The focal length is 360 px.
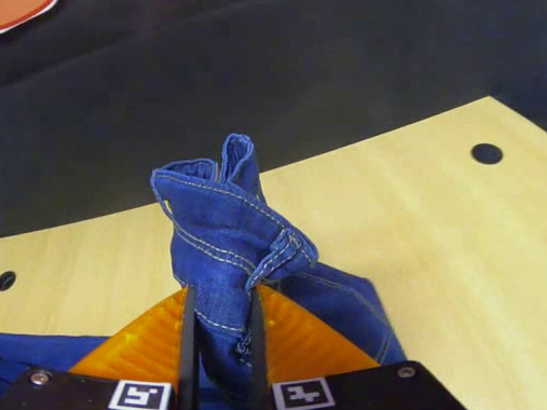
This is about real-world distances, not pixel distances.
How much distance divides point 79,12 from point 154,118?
0.195m

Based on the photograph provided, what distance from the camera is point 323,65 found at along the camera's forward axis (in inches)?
17.00

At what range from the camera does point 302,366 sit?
0.090 m

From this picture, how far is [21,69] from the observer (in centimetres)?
32.2

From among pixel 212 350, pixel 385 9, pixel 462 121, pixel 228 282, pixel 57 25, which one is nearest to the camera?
pixel 212 350

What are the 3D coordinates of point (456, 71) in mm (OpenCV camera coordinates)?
(327, -234, 491)

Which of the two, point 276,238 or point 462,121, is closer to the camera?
point 276,238

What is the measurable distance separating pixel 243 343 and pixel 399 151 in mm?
365

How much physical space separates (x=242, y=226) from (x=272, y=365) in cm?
7.1

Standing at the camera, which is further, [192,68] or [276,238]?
[192,68]

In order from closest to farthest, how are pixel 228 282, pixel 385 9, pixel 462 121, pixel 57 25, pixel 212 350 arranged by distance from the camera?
pixel 212 350, pixel 228 282, pixel 57 25, pixel 385 9, pixel 462 121

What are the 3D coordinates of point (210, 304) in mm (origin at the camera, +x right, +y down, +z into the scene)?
(-22, 44, 127)

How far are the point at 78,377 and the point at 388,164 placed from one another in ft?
1.282

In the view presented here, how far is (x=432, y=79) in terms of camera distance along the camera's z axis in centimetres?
49.4

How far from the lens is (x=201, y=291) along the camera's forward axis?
13.3cm

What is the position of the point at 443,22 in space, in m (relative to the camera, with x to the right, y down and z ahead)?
(0.278, -0.292, 0.412)

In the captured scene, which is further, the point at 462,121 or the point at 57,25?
the point at 462,121

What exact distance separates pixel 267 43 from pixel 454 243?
0.334 meters

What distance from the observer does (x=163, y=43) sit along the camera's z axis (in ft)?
1.155

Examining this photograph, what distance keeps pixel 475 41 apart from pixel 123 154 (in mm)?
617

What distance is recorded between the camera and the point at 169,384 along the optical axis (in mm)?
71

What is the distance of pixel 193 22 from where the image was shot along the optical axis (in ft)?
1.113

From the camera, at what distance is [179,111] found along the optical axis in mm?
438
